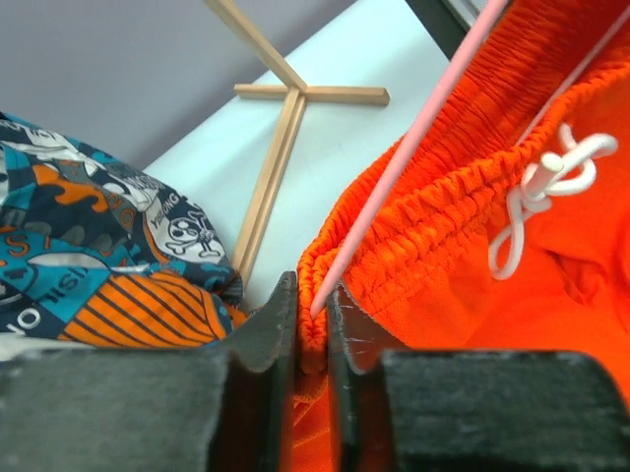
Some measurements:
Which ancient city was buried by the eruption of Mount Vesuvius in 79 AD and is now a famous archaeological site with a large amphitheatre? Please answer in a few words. The city of Pompeii
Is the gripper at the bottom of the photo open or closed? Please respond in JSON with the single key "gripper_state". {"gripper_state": "closed"}
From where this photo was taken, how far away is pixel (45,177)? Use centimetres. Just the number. 31.9
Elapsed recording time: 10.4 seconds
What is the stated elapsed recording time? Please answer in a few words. 10.4 seconds
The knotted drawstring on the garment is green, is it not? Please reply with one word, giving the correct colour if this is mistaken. White
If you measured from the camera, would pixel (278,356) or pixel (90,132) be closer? pixel (278,356)
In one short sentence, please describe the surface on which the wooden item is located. It is on a smooth, pale, table-like surface.
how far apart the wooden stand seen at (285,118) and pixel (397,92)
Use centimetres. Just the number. 16.1
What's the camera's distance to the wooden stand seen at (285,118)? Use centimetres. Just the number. 56.0
